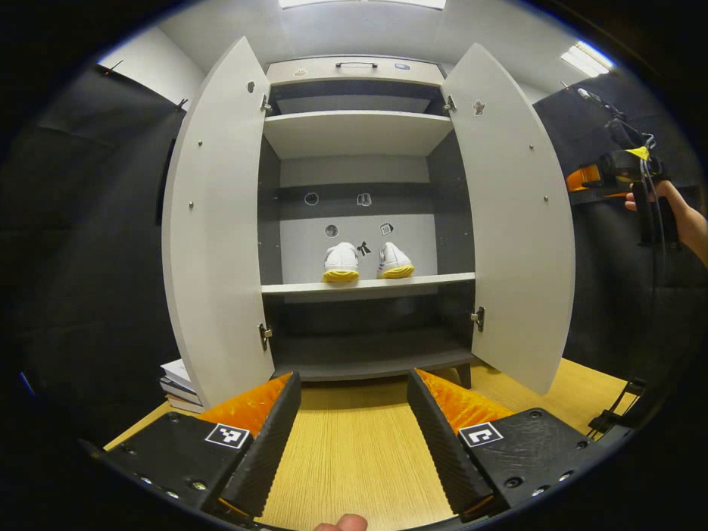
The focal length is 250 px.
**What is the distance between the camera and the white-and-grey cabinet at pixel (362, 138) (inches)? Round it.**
About 25 inches

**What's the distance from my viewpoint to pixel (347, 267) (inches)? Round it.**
About 18 inches

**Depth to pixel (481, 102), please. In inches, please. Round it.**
About 14 inches

